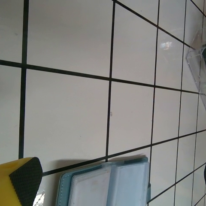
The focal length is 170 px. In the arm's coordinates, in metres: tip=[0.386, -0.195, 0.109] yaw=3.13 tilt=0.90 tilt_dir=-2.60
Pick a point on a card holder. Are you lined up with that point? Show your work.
Card holder: at (108, 184)
Where the gripper would land, going straight down: (46, 137)
Gap right in the picture ≈ 0.069 m
Gap up in the picture ≈ -0.067 m
Picture right, in the arm's axes = (cos(yaw), sin(yaw)) = (cos(3.13), sin(3.13)) = (-1.000, 0.012)
Picture up, in the arm's axes = (-sin(yaw), cos(yaw)) = (-0.012, -1.000)
Move = gap right · picture right + gap up · picture up = 0.069 · (-1.000, 0.012) + (-0.067) · (-0.012, -1.000) = (-0.068, 0.068) m
New position = tip + move = (0.386, -0.195) + (-0.068, 0.068) = (0.318, -0.127) m
Length of the move = √((-0.068)² + 0.068²) = 0.096 m
Lined up (within 0.02 m)? 0.096 ≥ 0.02, so no
